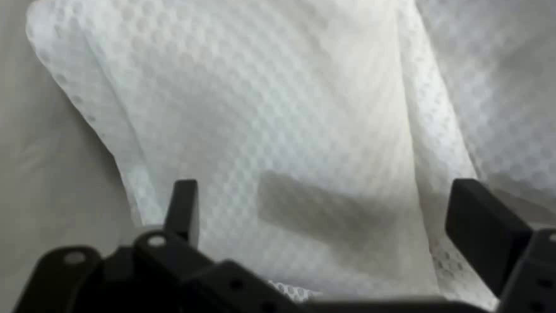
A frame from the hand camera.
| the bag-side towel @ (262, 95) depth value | 18.0cm |
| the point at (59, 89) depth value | 27.7cm |
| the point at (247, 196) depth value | 20.7cm |
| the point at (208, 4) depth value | 17.0cm |
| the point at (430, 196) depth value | 19.2cm |
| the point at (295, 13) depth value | 16.1cm |
